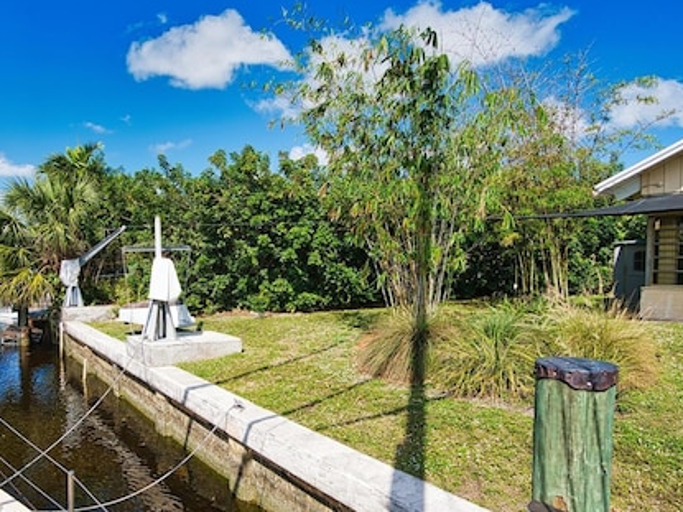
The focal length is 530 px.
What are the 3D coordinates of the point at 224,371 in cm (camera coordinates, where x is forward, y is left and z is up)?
(797, 181, -178)

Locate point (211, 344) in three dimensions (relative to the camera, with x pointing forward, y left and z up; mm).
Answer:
(8962, 2258, -1541)

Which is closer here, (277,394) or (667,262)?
(277,394)

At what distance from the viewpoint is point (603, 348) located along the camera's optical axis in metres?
6.44

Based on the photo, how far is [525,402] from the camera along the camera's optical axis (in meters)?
6.04

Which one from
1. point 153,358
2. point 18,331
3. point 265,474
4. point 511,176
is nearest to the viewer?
point 265,474

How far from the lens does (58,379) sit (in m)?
11.0

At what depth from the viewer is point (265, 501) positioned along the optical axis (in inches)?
194

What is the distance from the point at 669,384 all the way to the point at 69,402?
30.2 feet

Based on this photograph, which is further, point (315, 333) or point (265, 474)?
point (315, 333)

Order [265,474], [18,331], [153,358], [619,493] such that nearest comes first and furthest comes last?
[619,493] < [265,474] < [153,358] < [18,331]

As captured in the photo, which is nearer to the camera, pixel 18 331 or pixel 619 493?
pixel 619 493

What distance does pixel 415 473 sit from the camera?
14.1 feet

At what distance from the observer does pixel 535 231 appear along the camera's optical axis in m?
12.0

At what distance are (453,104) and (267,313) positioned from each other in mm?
8700

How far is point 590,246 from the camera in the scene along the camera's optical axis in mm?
16031

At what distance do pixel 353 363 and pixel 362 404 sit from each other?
2.03 m

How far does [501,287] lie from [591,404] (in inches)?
597

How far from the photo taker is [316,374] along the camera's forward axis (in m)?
7.59

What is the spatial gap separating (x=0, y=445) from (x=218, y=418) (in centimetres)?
382

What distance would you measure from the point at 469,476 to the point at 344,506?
1024 millimetres

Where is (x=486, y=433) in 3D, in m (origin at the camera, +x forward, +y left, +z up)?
(5.15, -1.35, -1.69)

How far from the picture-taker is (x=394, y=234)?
8974mm
